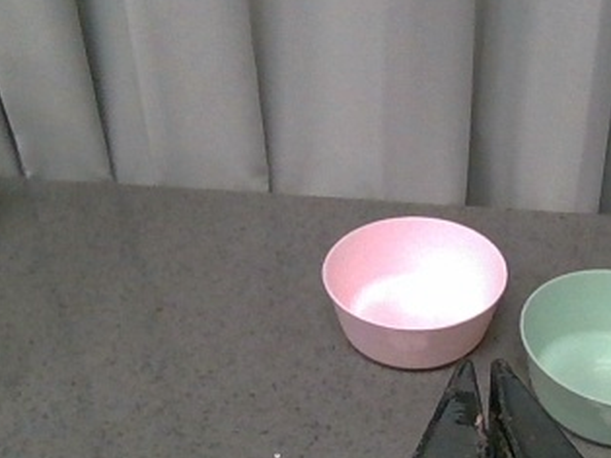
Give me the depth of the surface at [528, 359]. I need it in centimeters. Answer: 43.9 cm
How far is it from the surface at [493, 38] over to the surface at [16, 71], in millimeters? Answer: 385 mm
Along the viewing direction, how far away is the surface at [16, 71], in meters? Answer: 0.654 m
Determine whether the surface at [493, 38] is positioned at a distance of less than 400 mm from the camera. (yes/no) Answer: No
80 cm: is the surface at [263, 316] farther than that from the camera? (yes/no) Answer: No
